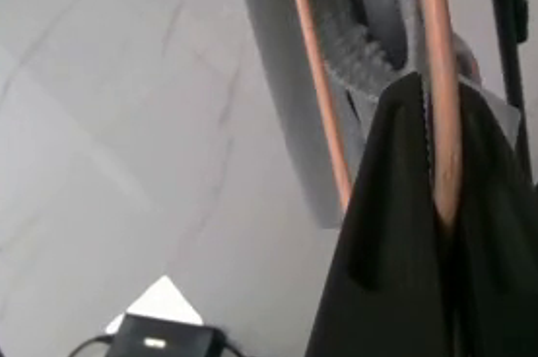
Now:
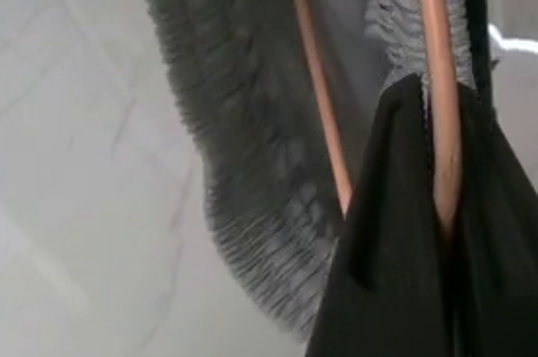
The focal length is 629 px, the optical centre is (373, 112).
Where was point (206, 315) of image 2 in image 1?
[255, 203]
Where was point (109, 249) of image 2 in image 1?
[164, 143]
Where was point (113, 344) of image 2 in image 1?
[172, 227]
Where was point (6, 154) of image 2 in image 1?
[65, 56]
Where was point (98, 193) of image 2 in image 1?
[151, 91]
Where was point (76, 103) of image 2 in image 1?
[127, 7]
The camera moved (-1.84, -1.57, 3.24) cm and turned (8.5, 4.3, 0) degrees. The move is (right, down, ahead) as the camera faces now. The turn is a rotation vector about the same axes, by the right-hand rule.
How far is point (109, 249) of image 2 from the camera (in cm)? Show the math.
Same point in image 1: (164, 143)
Lens distortion: small
Without the rotation = (164, 143) rotated by (-8.5, -4.3, 0) degrees = (105, 240)
Shift in y = 240 - 249 = -9 px, too small to triangulate
Depth by eye: about 138.4 cm
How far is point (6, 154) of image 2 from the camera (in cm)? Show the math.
Same point in image 1: (65, 56)
Lens distortion: small
Without the rotation = (65, 56) rotated by (-8.5, -4.3, 0) degrees = (5, 149)
Shift in y = 149 - 154 = -5 px, too small to triangulate
Depth by eye: about 166.1 cm
